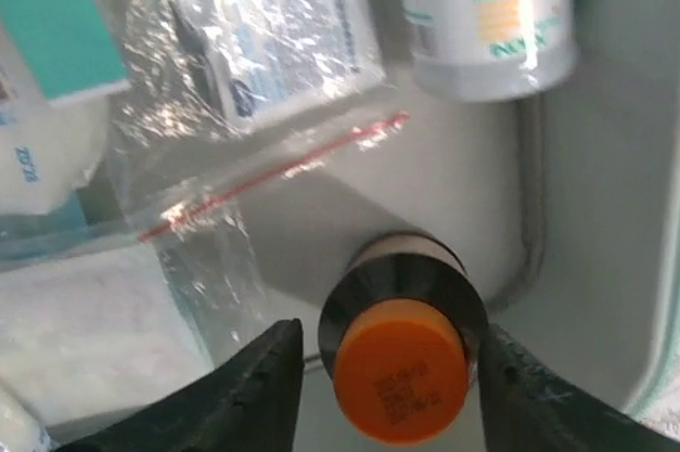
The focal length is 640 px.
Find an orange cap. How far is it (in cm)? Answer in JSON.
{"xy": [399, 372], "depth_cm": 13.2}
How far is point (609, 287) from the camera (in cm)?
20.1
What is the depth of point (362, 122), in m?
0.198
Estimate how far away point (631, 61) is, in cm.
15.5
